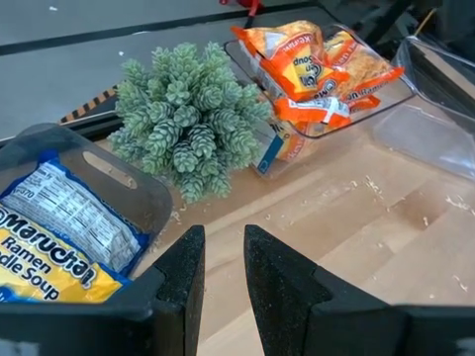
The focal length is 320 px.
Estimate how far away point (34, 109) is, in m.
1.420
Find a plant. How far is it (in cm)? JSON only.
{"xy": [186, 109], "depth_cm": 26.9}
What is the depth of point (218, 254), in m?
0.339
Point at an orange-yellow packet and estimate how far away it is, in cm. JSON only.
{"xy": [285, 47], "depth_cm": 35.3}
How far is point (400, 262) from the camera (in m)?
0.393
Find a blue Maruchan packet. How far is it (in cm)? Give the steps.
Location: (49, 196)
Edge pixels: (27, 175), (131, 269)
Span in pixels = √((131 − 27)² + (269 − 175)²) = 140 px
Physical span ≈ 12.4 cm
Depth = focal length × physical span / span in pixels = 320 × 12.4 / 140 = 28.3 cm
